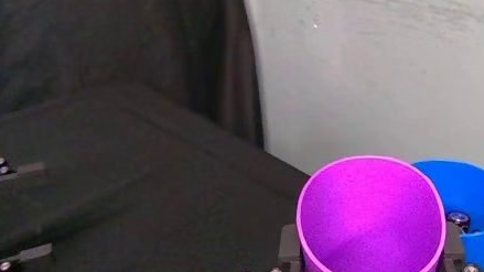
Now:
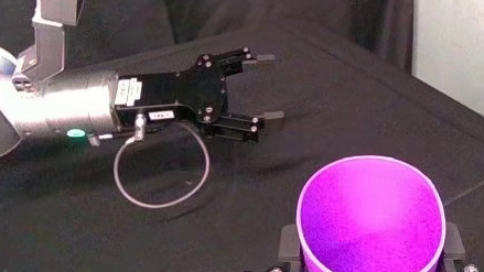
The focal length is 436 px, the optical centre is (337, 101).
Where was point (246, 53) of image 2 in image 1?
[1, 166]
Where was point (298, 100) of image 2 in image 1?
[109, 194]
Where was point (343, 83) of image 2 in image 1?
[168, 162]
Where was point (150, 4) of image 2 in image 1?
out of view
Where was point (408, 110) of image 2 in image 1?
[242, 188]
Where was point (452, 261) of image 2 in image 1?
on the gripper
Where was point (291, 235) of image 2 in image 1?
on the gripper
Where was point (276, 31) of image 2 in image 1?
[90, 101]
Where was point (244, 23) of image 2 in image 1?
[49, 95]
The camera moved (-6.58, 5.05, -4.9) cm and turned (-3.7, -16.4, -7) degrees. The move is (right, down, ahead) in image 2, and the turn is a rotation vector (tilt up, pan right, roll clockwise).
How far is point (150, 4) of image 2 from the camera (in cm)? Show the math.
Same point in image 1: out of view, so can't triangulate
Depth ≈ 76.8 cm
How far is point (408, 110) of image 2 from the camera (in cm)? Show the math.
Same point in image 1: (242, 188)
Lens distortion: small
With the camera's turn undone = (242, 188) rotated by (3.7, 16.4, 7) degrees = (361, 153)
Disparity in x = 361 − 408 = -47 px
Pixels from centre = 361 − 337 = 24 px
Depth = (focal length × move right − pixels from centre × move ahead) ÷ disparity = (436 × (-6.58) − 24 × (-4.9)) ÷ (-47) = (-2868.88 − (-117.6)) ÷ (-47) = -2751.28 ÷ (-47) = 58.5 cm
